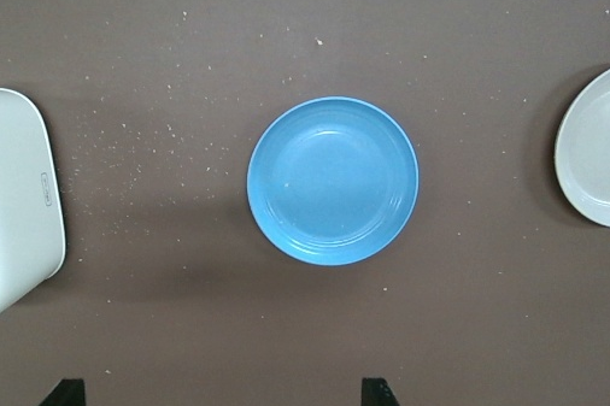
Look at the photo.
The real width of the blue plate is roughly 197 millimeters.
